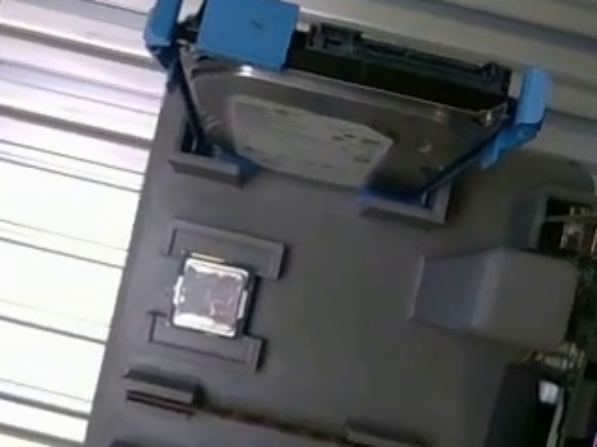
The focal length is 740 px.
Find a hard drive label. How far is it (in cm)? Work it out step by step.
Pixel: (297, 142)
Endpoints: (232, 126), (378, 162)
Size in the image = sqrt((378 - 232)^2 + (162 - 126)^2) = 150 px
Physical size: about 5.8 cm
Distance = focal length * physical size / size in the image = 740 * 5.8 / 150 = 28.6 cm
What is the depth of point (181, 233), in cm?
35.2
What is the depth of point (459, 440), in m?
0.359
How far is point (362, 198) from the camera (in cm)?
34.7
